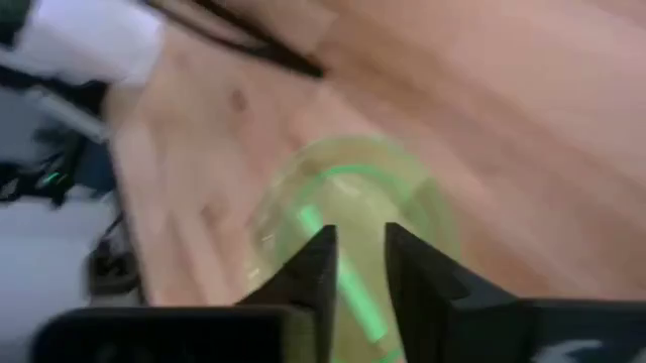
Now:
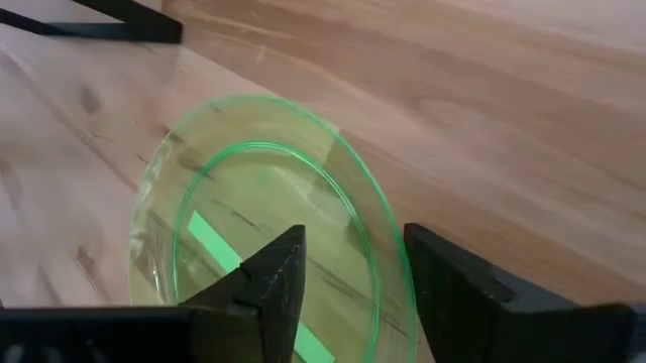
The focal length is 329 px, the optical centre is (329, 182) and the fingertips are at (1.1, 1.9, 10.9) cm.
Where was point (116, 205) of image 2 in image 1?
[244, 183]
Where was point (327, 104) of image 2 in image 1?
[426, 156]
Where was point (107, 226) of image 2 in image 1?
[233, 196]
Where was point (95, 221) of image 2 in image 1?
[224, 190]
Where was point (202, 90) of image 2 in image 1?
[332, 121]
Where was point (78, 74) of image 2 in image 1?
[234, 79]
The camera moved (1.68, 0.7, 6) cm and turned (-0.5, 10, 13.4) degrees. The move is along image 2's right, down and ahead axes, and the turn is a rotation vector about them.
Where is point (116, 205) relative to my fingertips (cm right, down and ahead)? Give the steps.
Match in image 1: (244, 183)
Lens distortion: small
With the camera's turn undone = (244, 183) rotated by (0.5, -10, -13.4) degrees = (182, 208)
Parallax in x = 182 − 116 = 66 px
Pixels from centre = 182 − 329 = -147 px
Depth = (focal length × move right − pixels from centre × move ahead) / parallax = (329 × 1.68 − (-147) × 6) / 66 = (552.72 − (-882)) / 66 = 1434.72 / 66 = 21.7 cm
Right of the camera ≈ -14.2 cm
Down from the camera ≈ 1.5 cm
Offset = (right, down, depth) − fingertips = (-14.2, 1.5, 21.7) − (1.1, 1.9, 10.9) = (-15.3, -0.4, 10.8) cm
Is that point where the fingertips would close? no
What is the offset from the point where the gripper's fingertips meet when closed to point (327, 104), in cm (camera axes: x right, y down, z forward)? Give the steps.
Match in image 1: (426, 156)
Lens distortion: small
With the camera's turn undone = (426, 156) rotated by (0.5, -10, -13.4) degrees = (358, 140)
Parallax in y = 140 − 104 = 36 px
Pixels from centre = 140 − 182 = -42 px
Depth = (focal length × move down − pixels from centre × move ahead) / parallax = (329 × 0.7 − (-42) × 6) / 36 = (230.3 − (-252)) / 36 = 482.3 / 36 = 13.4 cm
Right of the camera = (x − centre x) × depth / focal length = (327 − 329) × 13.4 / 329 = -0.1 cm
Down from the camera = (y − centre y) × depth / focal length = (104 − 182) × 13.4 / 329 = -3.2 cm
Offset = (right, down, depth) − fingertips = (-0.1, -3.2, 13.4) − (1.1, 1.9, 10.9) = (-1.2, -5.1, 2.5) cm
Is that point where the fingertips would close? no
